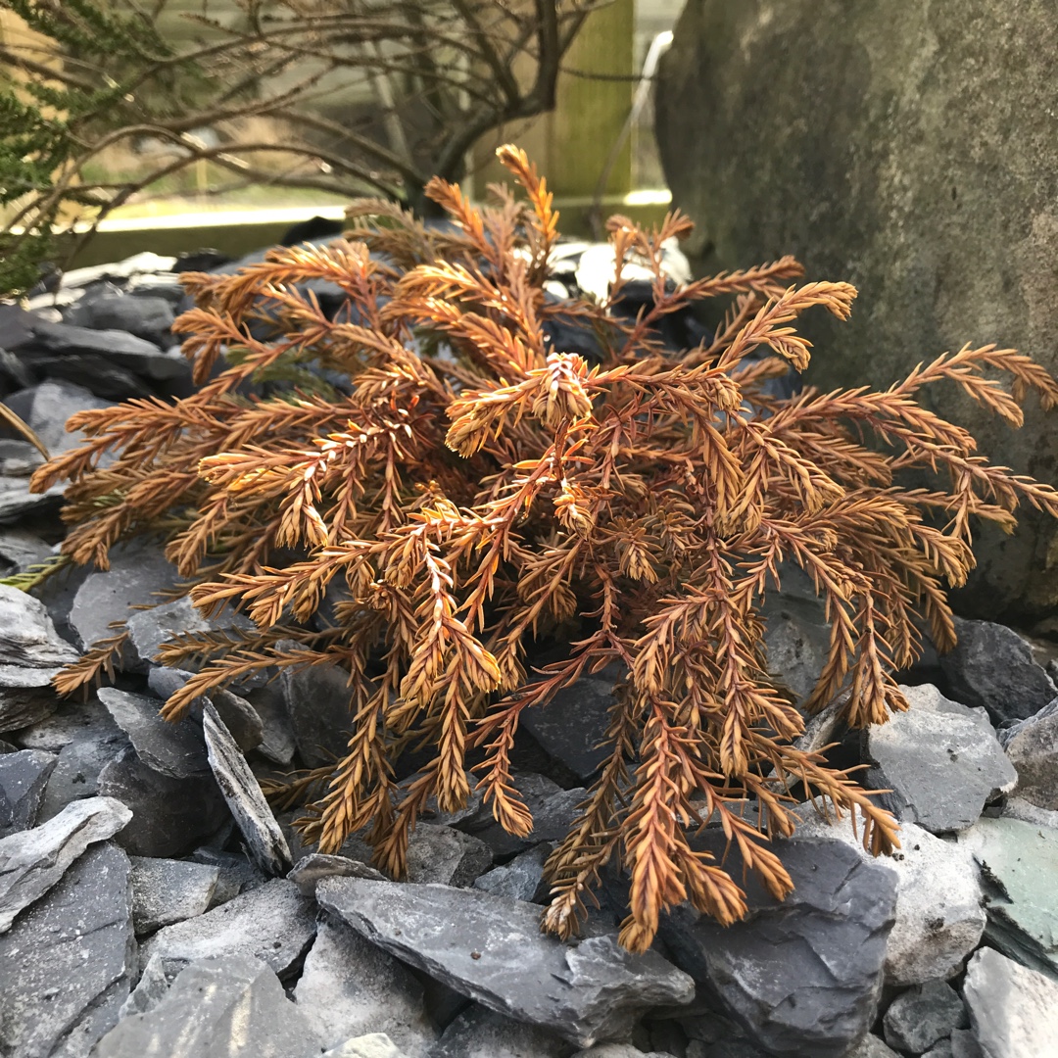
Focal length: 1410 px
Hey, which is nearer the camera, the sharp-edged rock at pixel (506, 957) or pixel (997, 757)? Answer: the sharp-edged rock at pixel (506, 957)
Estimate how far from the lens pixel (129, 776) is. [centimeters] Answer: 38.6 cm
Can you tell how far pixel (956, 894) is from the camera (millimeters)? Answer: 357 mm
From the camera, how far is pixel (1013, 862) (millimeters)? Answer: 372 mm
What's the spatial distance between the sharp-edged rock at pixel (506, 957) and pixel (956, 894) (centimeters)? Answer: 11.7 cm
